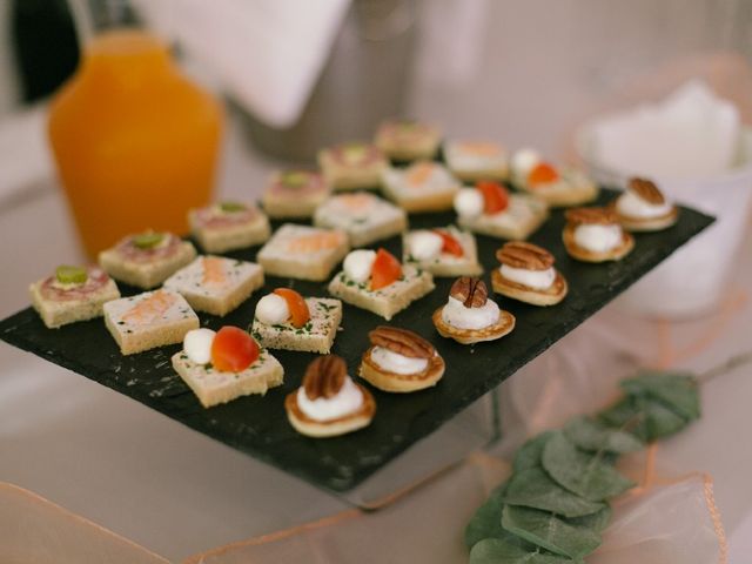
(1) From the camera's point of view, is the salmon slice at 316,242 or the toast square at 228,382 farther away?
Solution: The salmon slice
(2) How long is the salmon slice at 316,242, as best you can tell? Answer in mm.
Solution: 30 mm
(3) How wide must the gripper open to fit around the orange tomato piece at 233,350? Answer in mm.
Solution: 20 mm
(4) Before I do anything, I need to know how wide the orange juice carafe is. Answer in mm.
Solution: 126 mm
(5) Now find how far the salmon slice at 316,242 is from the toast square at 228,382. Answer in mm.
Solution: 136 mm
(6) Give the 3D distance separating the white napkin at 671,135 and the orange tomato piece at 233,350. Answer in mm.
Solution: 369 mm
